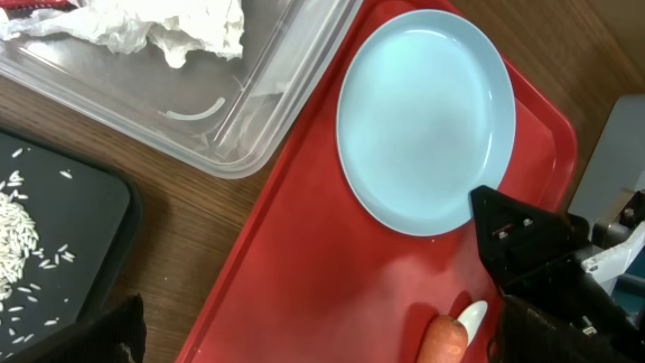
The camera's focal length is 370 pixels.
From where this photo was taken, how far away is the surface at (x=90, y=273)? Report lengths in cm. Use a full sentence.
Measured from the camera, the surface at (x=90, y=273) is 23.1 cm away.
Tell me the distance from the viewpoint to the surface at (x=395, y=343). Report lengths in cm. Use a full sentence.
From where the picture was taken, the surface at (x=395, y=343) is about 33.8 cm away.
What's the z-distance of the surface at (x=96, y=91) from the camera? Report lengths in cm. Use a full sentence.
The surface at (x=96, y=91) sits 22.0 cm from the camera.
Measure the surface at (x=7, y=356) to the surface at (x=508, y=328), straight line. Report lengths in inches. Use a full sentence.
The real-world distance between the surface at (x=7, y=356) and the surface at (x=508, y=328) is approximately 11.0 in.
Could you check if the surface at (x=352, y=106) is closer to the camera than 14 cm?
no
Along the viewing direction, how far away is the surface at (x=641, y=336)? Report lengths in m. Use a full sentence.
From where the picture was taken, the surface at (x=641, y=336) is about 0.213 m away.
